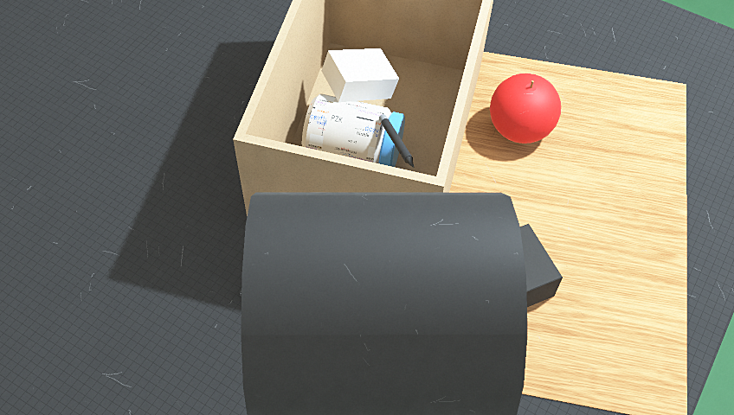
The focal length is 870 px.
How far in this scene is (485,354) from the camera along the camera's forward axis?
0.282 m

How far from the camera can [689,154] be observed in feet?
3.355

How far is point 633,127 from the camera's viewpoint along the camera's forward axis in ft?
3.414

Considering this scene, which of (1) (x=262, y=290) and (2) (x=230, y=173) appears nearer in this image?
(1) (x=262, y=290)

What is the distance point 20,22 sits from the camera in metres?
1.113

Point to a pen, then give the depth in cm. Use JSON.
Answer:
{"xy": [396, 139], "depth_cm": 89.6}

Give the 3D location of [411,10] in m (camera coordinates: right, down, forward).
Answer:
(0.052, -0.231, 1.018)

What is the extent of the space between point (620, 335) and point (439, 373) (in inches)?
25.95

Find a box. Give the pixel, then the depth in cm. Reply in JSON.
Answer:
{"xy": [359, 74], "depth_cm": 94.9}

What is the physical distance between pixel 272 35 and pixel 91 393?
502 mm

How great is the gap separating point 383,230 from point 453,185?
706mm

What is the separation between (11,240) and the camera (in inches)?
37.01

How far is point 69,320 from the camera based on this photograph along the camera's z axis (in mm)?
891

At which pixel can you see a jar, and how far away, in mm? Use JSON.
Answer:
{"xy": [351, 130], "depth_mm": 940}

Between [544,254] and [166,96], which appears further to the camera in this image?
[166,96]

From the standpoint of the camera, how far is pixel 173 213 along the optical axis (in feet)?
3.161

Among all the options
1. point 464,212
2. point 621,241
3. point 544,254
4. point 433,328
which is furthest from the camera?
point 621,241

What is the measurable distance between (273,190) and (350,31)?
29.9 centimetres

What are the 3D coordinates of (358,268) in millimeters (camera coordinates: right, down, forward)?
(-3, 20, 283)

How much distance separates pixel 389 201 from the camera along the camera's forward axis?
0.305m
